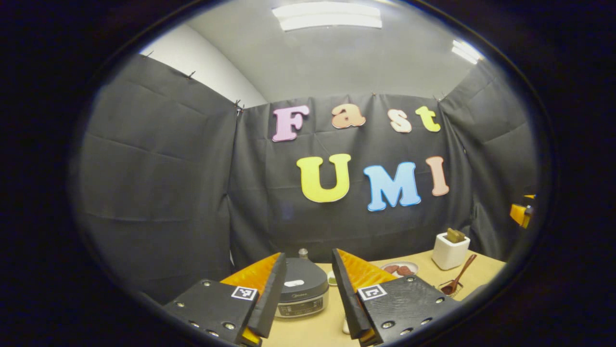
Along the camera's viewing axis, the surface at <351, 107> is 109.4 centimetres out.
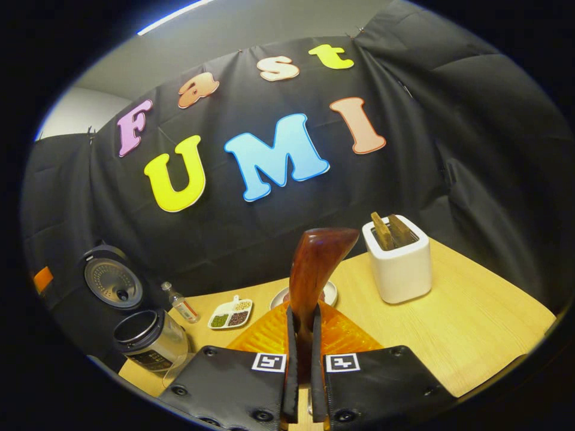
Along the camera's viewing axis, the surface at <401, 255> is 29.6 centimetres out.
